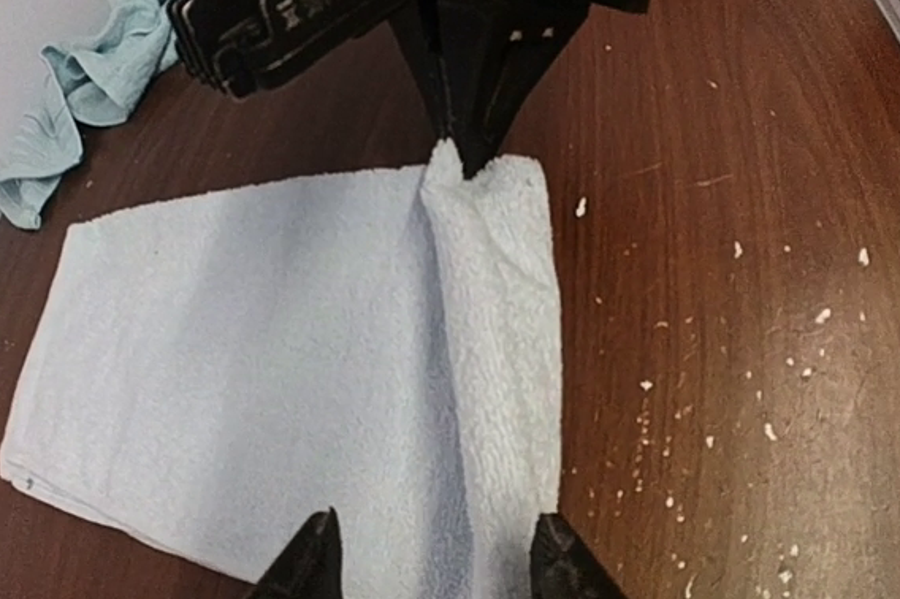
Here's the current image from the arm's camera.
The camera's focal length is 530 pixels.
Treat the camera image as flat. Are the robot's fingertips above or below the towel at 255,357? Below.
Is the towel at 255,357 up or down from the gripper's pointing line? down
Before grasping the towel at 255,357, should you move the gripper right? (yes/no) No.
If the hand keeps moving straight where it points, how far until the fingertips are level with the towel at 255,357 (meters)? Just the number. 0.113
